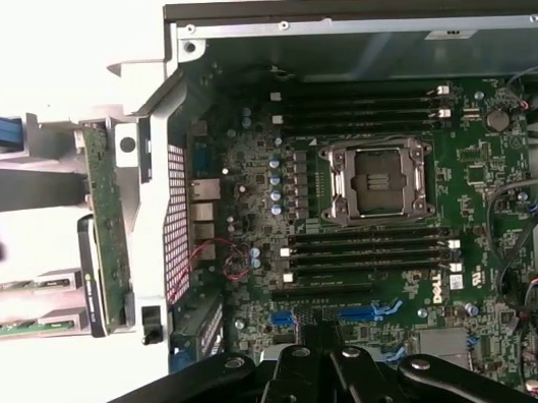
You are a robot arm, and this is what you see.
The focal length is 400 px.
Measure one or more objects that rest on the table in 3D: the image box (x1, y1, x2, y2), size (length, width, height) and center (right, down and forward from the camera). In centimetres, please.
1. blue plastic part: [192, 145, 212, 175], [2.5, 1.3, 3.1], [-5.8, -3.8, 36.4] cm

